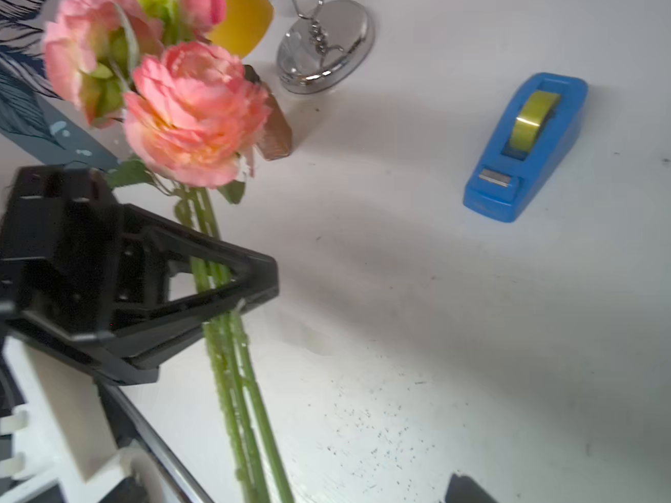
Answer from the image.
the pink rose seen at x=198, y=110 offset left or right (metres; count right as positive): -0.05
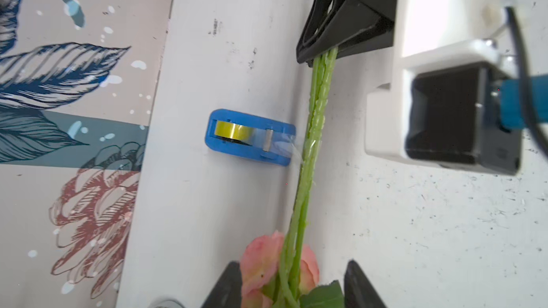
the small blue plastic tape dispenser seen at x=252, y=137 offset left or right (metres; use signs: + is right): -0.05
